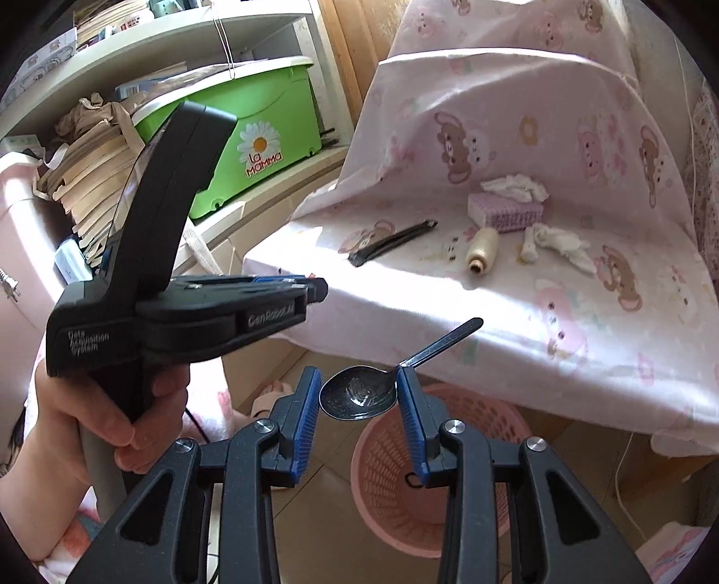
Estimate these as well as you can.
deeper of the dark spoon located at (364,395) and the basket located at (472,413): basket
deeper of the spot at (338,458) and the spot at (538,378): spot at (338,458)
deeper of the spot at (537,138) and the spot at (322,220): spot at (322,220)
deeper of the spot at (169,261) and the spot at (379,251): spot at (379,251)
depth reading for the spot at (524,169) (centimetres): 24.5
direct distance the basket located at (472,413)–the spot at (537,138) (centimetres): 38.7
